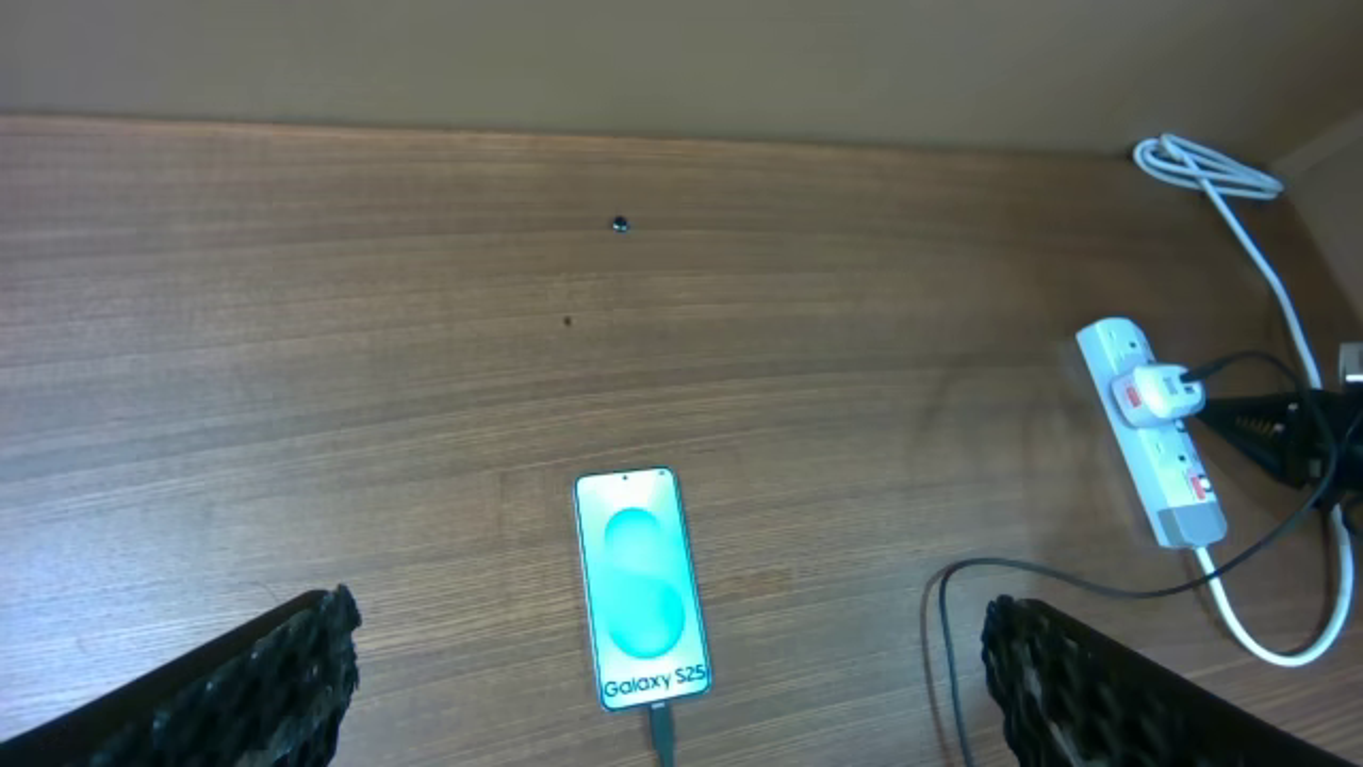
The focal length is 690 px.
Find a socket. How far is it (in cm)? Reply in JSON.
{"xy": [1166, 469], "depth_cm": 57.6}
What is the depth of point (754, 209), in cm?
59.4
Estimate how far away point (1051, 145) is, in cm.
72.8
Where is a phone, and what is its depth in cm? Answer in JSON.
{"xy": [646, 625], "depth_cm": 43.2}
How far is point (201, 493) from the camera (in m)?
0.399
